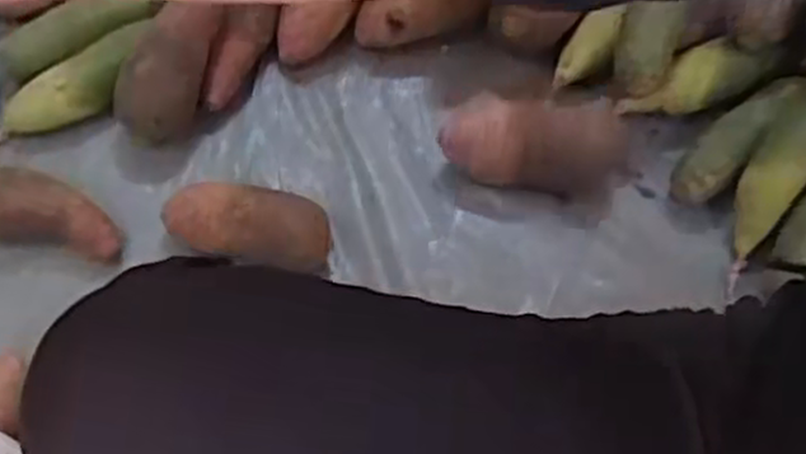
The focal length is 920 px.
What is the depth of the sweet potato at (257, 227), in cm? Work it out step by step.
Endpoints: (161, 210), (332, 238)
True size ≈ 14.9 cm
Apparent size = √((332 − 161)² + (238 − 210)²) = 173 px
Depth = focal length × true size / apparent size = 920 × 14.9 / 173 = 79.2 cm
